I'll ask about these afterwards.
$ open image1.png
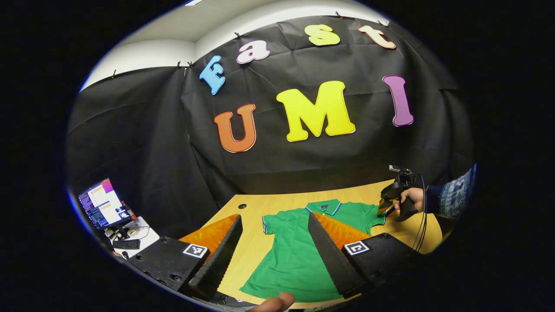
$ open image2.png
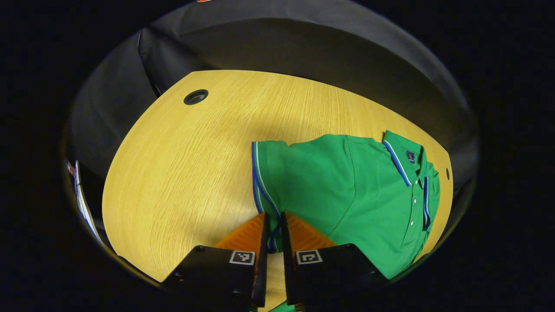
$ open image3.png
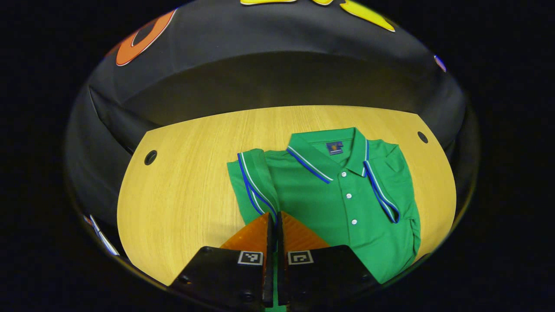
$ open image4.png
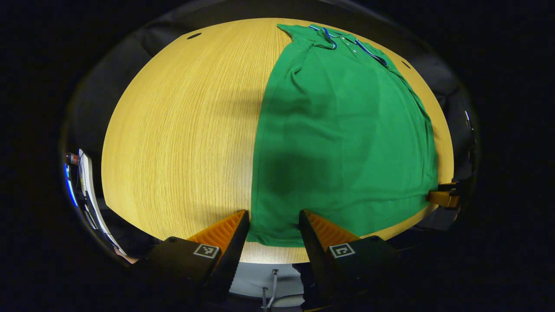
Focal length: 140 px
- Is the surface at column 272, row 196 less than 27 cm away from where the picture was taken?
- yes
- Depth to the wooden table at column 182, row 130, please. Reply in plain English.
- Roughly 14.3 cm.
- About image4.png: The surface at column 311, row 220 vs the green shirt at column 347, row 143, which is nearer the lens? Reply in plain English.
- The closer one is the surface at column 311, row 220.
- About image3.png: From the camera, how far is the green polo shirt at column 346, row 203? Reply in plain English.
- 17.4 cm, roughly.
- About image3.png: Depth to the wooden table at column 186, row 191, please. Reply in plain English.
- Approximately 21.3 cm.
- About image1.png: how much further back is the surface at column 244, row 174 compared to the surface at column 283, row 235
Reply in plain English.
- by 34.8 cm
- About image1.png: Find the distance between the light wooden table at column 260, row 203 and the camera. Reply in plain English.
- It's 72.5 cm away.
